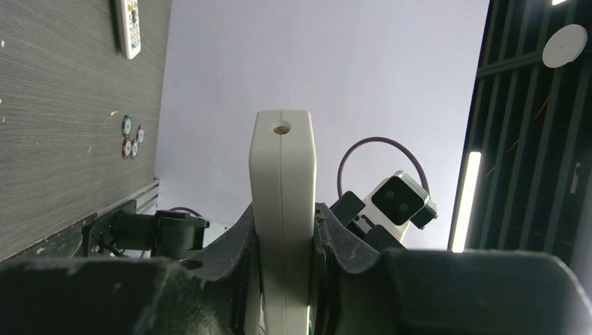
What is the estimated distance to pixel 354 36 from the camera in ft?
2.85

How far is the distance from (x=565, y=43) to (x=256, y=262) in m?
2.42

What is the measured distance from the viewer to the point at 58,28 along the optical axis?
313 mm

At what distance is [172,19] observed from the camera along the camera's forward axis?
761 mm

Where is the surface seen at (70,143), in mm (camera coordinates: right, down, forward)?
(-272, -30, 361)

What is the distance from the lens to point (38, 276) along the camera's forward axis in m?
0.03

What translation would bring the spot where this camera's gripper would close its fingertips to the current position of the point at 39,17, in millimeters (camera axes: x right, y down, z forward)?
(-240, -162, 134)

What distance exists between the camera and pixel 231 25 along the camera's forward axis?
79.6 cm

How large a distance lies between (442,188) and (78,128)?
970 millimetres

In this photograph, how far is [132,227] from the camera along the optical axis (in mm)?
501

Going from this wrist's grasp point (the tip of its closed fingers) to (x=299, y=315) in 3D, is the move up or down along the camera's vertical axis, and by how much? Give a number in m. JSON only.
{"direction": "down", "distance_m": 0.043}

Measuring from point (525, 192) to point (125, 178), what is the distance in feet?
7.95

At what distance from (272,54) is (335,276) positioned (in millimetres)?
827

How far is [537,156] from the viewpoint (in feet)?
6.56

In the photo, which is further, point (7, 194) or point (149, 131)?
point (149, 131)

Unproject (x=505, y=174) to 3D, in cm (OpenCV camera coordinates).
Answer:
(152.7, 4.7, 218.4)

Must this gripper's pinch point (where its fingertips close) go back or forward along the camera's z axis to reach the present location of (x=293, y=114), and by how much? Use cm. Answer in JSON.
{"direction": "back", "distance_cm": 4.9}

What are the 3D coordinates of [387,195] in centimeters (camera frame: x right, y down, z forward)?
(9.2, 2.7, 30.2)

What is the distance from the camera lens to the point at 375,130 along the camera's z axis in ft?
2.98

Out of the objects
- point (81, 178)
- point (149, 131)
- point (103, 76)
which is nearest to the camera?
point (81, 178)

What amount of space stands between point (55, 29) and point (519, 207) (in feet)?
8.31

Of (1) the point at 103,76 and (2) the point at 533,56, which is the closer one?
(1) the point at 103,76

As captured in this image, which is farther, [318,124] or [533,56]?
[533,56]

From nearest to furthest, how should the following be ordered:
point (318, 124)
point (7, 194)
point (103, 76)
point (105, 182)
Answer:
point (7, 194) → point (103, 76) → point (105, 182) → point (318, 124)

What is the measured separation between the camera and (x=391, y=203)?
0.989 feet

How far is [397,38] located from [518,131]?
1859 mm

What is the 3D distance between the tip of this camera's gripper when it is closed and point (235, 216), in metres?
0.73
